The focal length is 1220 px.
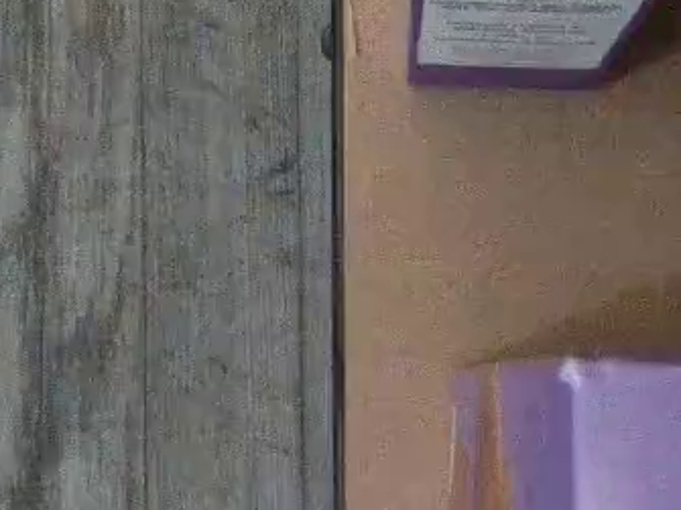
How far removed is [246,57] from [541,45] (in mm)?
136

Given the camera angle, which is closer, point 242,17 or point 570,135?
point 570,135

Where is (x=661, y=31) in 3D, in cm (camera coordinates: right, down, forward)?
(8.0, -5.5, 30.5)

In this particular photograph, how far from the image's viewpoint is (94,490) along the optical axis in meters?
0.370

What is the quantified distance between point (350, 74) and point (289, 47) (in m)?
0.075

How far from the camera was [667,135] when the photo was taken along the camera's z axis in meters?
0.303

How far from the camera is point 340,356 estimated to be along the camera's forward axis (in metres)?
0.307

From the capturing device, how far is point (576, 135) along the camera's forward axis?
304 millimetres

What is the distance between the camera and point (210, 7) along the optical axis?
1.256ft

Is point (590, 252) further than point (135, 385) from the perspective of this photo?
No

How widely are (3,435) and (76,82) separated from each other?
109mm

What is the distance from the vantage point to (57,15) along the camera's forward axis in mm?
383

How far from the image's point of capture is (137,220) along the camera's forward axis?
14.85 inches

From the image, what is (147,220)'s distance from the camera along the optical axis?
0.377m

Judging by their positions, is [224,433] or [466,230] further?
[224,433]

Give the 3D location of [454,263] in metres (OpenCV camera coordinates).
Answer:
(0.028, 0.002, 0.303)

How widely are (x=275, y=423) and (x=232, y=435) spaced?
13 mm

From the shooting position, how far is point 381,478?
0.299 m

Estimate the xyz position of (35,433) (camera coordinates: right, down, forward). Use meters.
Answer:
(-0.091, 0.054, 0.372)

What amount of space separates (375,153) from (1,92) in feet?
0.443

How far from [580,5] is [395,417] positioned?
0.114 m
